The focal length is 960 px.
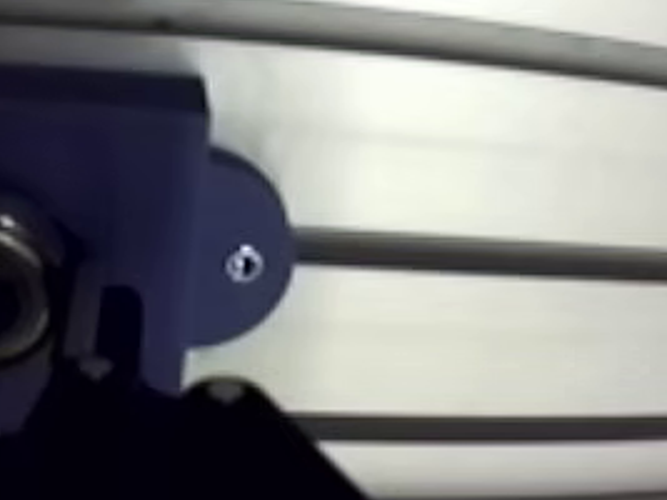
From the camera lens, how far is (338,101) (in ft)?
0.662

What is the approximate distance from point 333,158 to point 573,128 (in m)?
0.057

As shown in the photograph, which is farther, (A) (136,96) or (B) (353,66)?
(B) (353,66)

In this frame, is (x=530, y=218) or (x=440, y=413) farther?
(x=440, y=413)

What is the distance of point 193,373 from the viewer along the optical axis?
223mm

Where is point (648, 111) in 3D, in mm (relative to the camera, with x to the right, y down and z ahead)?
(75, -31, 216)

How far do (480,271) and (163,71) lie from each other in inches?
3.51

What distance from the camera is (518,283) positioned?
23.0 centimetres

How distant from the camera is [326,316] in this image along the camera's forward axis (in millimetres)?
224

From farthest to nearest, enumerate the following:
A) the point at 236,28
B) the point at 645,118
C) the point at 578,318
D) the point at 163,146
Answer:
the point at 578,318 > the point at 645,118 > the point at 236,28 > the point at 163,146

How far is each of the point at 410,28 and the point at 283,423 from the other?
0.108 meters

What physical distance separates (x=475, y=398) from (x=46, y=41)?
137mm

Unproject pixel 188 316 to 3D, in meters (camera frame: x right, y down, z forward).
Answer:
(-0.029, 0.013, 0.191)

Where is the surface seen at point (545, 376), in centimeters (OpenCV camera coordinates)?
(5.6, 3.3, 24.4)

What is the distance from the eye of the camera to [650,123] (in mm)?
218

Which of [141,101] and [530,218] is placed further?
[530,218]

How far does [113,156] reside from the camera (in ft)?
0.565

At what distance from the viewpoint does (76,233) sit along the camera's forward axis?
0.177 meters

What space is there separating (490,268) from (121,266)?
9.2 cm

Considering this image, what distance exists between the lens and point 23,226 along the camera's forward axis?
0.533ft

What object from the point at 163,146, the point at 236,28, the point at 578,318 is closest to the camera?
the point at 163,146

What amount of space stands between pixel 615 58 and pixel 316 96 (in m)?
0.072

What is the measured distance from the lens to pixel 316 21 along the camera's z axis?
198 millimetres
